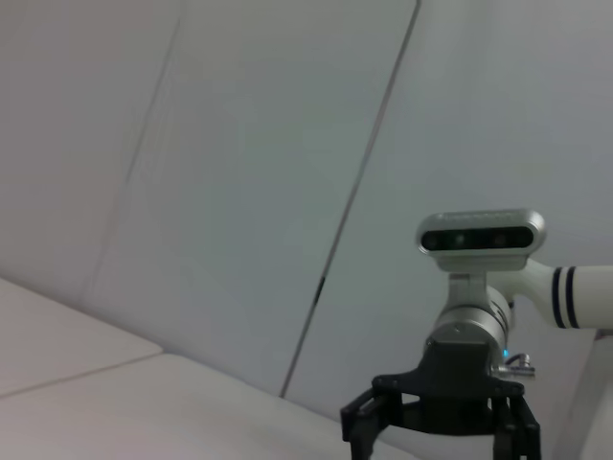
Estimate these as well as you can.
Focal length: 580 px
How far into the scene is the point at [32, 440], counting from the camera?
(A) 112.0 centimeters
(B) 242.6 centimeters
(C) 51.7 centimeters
C
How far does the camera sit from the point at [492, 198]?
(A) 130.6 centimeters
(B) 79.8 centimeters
B
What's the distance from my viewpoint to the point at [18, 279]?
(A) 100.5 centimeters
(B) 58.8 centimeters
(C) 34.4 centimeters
A
